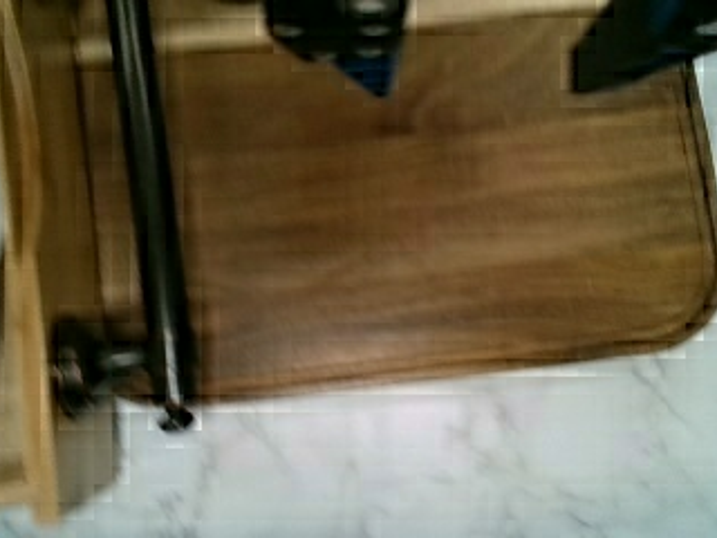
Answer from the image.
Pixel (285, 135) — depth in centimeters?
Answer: Roughly 42.0 cm.
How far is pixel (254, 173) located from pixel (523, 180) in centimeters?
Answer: Roughly 16.4 cm.
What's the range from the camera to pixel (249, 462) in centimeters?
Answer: Roughly 41.0 cm.
